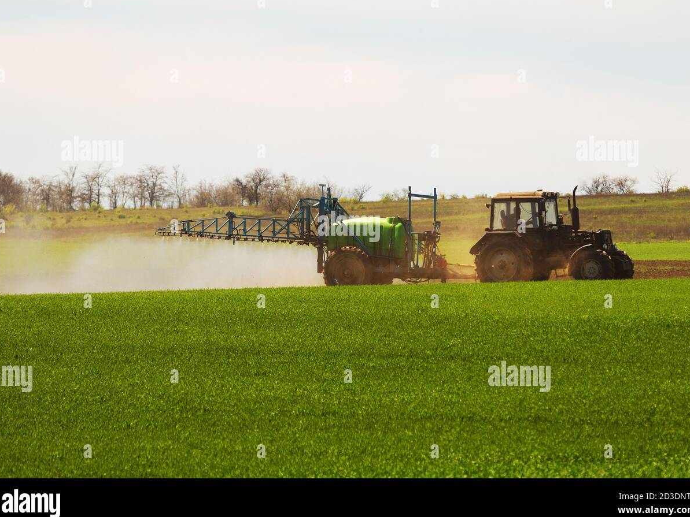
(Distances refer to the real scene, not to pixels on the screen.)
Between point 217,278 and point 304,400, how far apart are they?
70.0 feet

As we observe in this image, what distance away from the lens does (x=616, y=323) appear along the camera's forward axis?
17.6 meters

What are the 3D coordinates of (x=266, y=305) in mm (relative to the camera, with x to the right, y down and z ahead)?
(-1966, 1180, 20532)

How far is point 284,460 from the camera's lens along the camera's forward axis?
1031 centimetres

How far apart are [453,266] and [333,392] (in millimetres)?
14502

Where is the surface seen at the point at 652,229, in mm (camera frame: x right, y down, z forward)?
(25217, -2421, 66746)

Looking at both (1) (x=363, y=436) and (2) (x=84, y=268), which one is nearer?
(1) (x=363, y=436)

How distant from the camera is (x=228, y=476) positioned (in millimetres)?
9773

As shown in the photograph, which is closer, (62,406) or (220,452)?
(220,452)

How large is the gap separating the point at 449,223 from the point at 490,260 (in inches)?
1732

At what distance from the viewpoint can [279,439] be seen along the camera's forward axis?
1114 centimetres

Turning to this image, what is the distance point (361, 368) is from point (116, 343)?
17.8 ft

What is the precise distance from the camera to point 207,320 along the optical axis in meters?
19.0

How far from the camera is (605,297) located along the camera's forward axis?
20.4m

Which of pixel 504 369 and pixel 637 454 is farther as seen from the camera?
pixel 504 369

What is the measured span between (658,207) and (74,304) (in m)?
64.4

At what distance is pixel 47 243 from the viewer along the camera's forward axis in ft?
193

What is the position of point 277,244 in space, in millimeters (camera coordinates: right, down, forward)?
(-3217, -666, 39075)

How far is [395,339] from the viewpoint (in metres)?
16.9
